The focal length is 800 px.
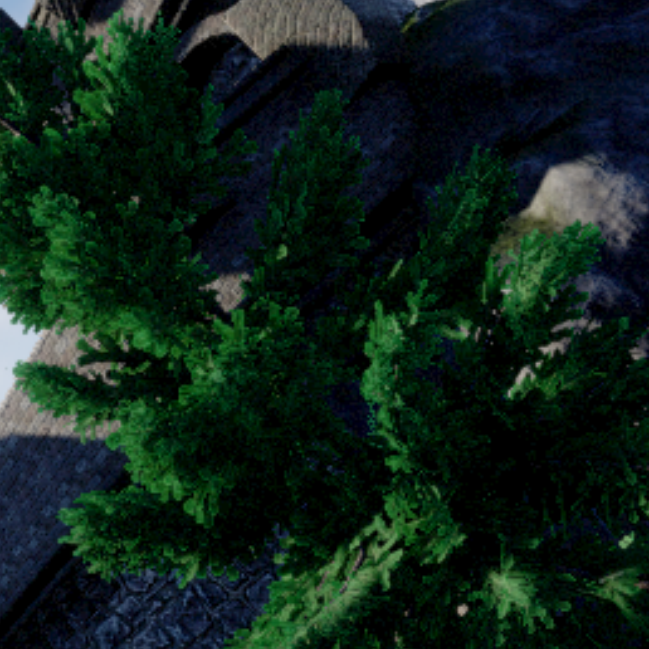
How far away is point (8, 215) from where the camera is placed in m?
5.76

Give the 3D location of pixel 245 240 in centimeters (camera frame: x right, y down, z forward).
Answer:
(-114, -108, 1123)

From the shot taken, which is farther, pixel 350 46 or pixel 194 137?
pixel 350 46

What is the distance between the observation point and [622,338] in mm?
6798

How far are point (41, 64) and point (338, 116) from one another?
260cm

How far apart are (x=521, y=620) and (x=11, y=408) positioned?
11.7 m

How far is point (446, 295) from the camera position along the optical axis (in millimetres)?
5468

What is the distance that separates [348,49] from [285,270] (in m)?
6.29

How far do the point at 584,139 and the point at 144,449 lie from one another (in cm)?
738

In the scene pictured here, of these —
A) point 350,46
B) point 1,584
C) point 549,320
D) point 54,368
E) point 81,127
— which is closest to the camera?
point 549,320

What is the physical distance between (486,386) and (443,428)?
1.33ft

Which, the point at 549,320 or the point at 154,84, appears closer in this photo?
the point at 549,320

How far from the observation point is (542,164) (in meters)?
10.3

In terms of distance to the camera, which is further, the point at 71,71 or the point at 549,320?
the point at 71,71

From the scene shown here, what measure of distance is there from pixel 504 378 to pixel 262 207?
7.46 m

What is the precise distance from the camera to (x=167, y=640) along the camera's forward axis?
13942 mm

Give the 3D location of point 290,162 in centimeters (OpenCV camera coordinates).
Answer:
(-31, -113, 622)

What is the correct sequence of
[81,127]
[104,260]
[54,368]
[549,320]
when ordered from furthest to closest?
[54,368]
[81,127]
[104,260]
[549,320]

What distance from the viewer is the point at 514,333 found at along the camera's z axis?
4101mm

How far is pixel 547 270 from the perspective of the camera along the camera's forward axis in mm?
3947

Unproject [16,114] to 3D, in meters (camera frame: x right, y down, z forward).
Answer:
(-2.57, -1.72, 6.68)

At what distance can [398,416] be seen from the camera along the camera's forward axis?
13.8 feet

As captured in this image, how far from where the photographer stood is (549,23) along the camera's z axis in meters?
12.5
